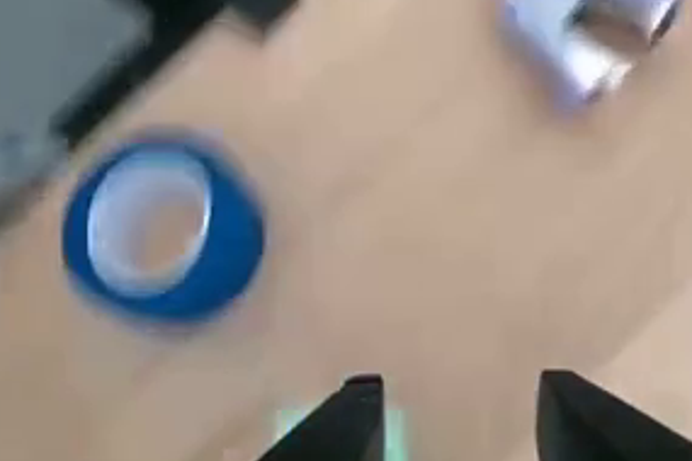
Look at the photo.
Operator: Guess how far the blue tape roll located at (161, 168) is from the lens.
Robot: ~25.2 cm
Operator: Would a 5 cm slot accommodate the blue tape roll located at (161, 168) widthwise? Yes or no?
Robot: No
